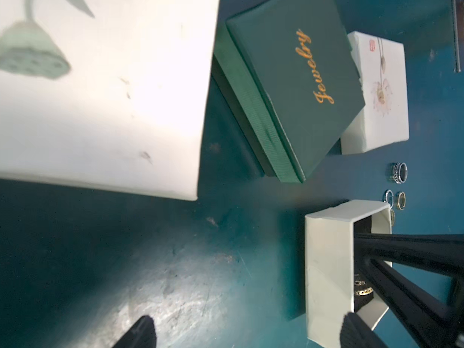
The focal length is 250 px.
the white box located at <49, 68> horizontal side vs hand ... left
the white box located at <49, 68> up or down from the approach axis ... up
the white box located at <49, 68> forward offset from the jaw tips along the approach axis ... 1.2 cm
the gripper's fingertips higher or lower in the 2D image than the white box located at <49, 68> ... lower
